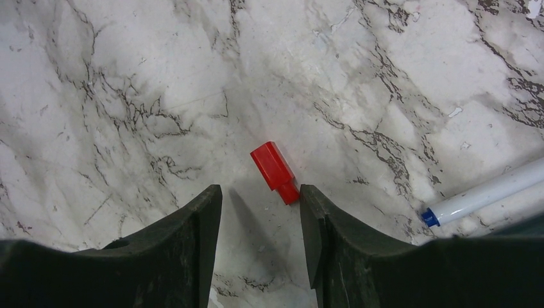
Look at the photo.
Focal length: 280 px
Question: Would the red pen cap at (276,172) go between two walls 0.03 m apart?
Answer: Yes

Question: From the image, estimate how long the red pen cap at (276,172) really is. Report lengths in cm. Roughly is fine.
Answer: Approx. 3 cm

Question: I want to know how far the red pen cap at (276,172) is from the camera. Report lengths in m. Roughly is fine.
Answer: Approx. 0.15 m

